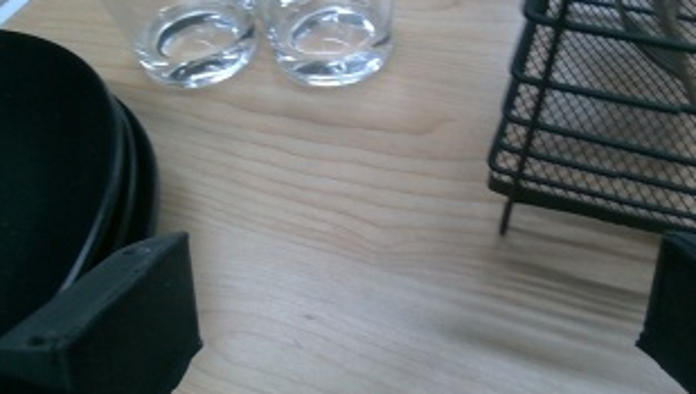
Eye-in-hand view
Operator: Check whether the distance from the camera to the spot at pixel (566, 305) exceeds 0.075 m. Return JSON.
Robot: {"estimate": true}
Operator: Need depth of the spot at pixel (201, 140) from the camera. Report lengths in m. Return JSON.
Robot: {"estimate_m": 0.239}
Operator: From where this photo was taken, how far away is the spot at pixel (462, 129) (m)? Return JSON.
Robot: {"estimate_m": 0.224}
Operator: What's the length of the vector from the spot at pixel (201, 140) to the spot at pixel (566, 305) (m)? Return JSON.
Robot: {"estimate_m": 0.176}
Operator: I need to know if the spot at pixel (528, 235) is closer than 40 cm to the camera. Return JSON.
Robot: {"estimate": true}
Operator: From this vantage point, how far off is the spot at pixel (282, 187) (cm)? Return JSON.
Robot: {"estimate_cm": 21.6}
